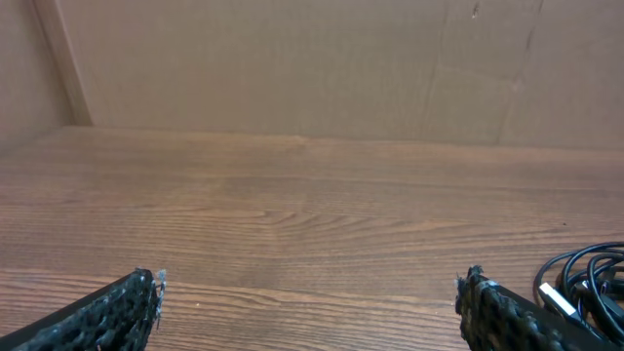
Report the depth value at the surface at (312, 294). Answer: 29.6 centimetres.
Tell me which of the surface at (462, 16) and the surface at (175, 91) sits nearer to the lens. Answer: The surface at (462, 16).
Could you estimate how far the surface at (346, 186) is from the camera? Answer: 46.1 centimetres.
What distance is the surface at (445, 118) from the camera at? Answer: 58.8 centimetres.
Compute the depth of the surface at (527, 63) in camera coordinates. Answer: 53.3 centimetres.
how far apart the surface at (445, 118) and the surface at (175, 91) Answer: 51.0 centimetres.
